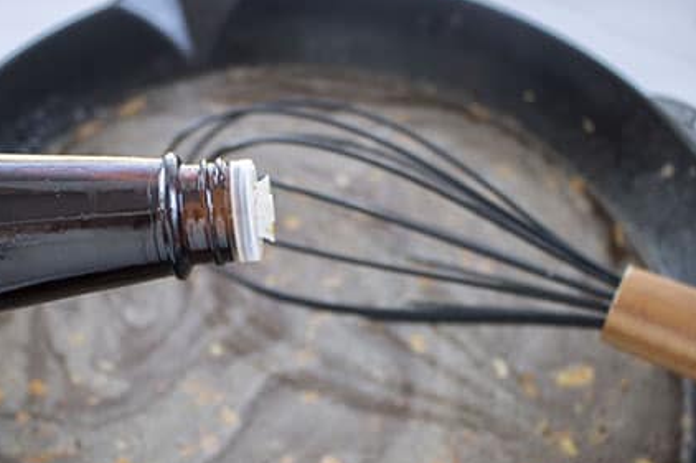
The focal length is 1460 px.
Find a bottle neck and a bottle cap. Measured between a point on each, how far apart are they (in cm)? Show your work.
Bottle neck: pixel (75, 223), depth ≈ 33.2 cm
Bottle cap: pixel (251, 210), depth ≈ 33.3 cm
Gap in the image plane ≈ 4.0 cm
Depth gap = 33.3 - 33.2 = 0.1 cm
Total distance = √(gap in the image plane² + depth gap²) = √(4.0² + 0.1²) = 4.0 cm
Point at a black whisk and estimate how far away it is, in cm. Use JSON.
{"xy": [436, 178], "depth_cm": 49.1}
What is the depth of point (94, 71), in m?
0.51
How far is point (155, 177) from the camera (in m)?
0.33
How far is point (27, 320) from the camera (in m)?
0.47
